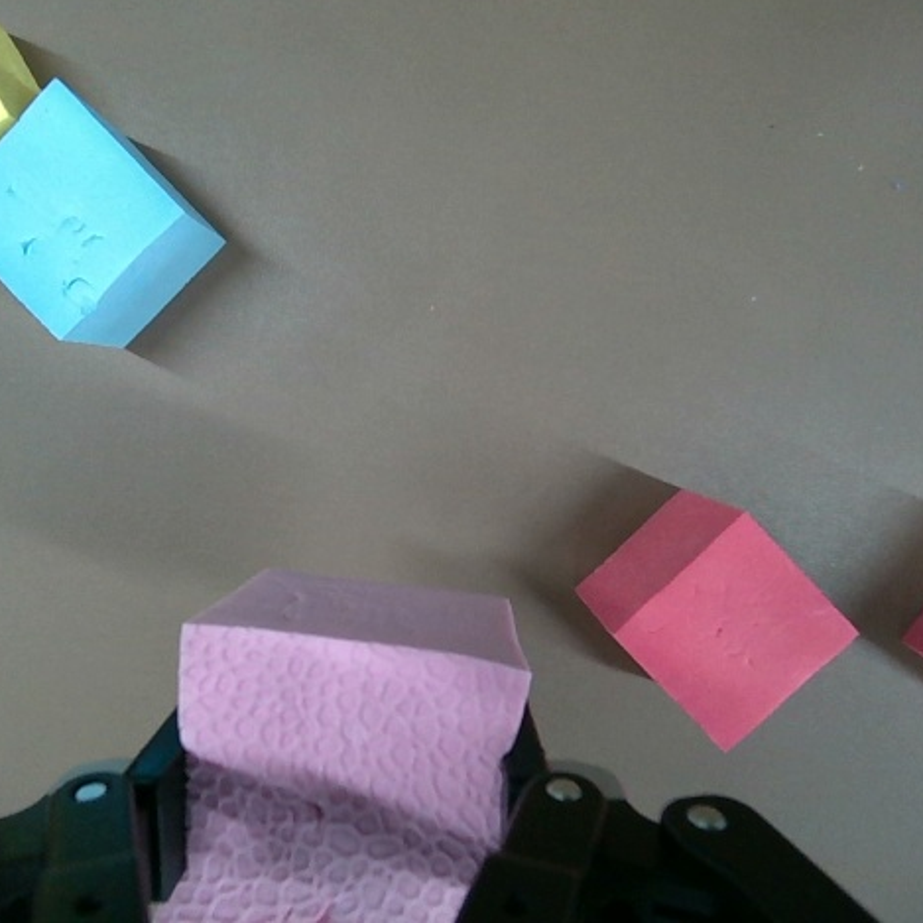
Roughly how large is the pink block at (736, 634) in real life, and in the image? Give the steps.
Real size ~ 7.9 cm
Edge pixels: (640, 531), (791, 693)
Size in the image = sqrt((791 - 640)**2 + (693 - 531)**2) = 221 px
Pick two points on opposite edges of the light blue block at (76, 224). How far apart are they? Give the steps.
Real size ~ 6.3 cm
Edge pixels: (11, 290), (143, 158)
Size in the image = sqrt((143 - 11)**2 + (290 - 158)**2) = 187 px
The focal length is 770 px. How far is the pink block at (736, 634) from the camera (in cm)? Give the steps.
Distance from the camera = focal length * real size / size in the image = 770 * 7.9 / 221 = 27.5 cm
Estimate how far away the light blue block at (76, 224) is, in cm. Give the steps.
Distance from the camera = focal length * real size / size in the image = 770 * 6.3 / 187 = 25.9 cm
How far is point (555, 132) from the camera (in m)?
0.300
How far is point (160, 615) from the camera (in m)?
0.324
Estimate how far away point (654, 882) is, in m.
0.088
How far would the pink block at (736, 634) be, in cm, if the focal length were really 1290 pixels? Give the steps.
Distance from the camera = focal length * real size / size in the image = 1290 * 7.9 / 221 = 46.1 cm
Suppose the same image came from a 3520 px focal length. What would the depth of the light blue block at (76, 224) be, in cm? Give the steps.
Distance from the camera = focal length * real size / size in the image = 3520 * 6.3 / 187 = 118.6 cm
